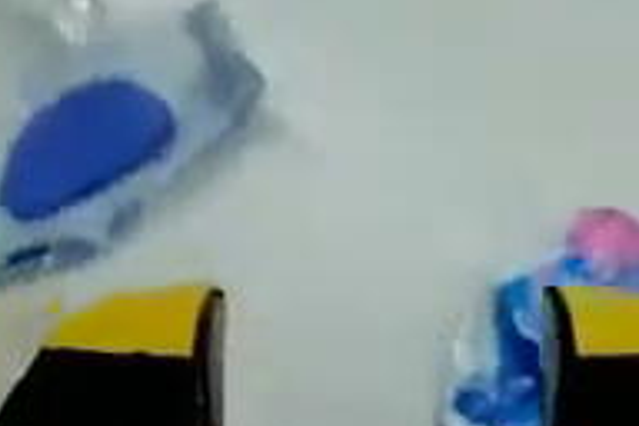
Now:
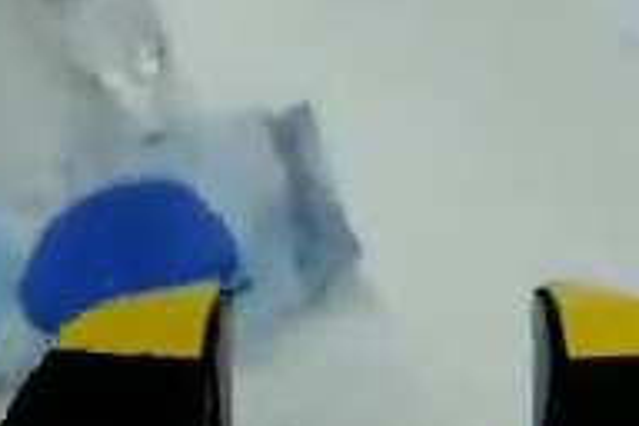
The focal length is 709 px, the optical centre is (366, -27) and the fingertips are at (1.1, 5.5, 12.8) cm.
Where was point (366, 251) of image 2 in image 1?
[270, 84]
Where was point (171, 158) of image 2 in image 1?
[110, 61]
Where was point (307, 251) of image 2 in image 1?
[226, 92]
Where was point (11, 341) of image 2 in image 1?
out of view
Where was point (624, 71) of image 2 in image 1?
out of view
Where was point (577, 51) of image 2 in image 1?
out of view
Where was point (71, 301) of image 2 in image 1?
[45, 197]
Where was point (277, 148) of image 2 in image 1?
[193, 31]
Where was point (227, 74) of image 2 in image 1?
out of view
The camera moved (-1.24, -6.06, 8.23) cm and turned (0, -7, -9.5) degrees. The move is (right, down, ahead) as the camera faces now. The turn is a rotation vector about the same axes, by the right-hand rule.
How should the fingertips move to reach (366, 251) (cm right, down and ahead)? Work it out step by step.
In image 1: (270, 84)
Lens distortion: too large to triangulate
Depth by eye ~ 28.1 cm
Right of the camera ~ 0.0 cm
Down from the camera ~ 11.7 cm
Offset = (right, down, depth) - fingertips = (0.0, 11.7, 28.1) - (1.1, 5.5, 12.8) = (-1.1, 6.2, 15.3) cm
Would the fingertips close on that exact spot? no
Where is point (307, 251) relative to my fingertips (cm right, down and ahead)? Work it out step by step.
In image 1: (226, 92)
Lens distortion: too large to triangulate
Depth by eye ~ 26.8 cm
Right of the camera ~ -2.3 cm
Down from the camera ~ 11.1 cm
Offset = (right, down, depth) - fingertips = (-2.3, 11.1, 26.8) - (1.1, 5.5, 12.8) = (-3.4, 5.6, 14.0) cm
Would the fingertips close on that exact spot? no
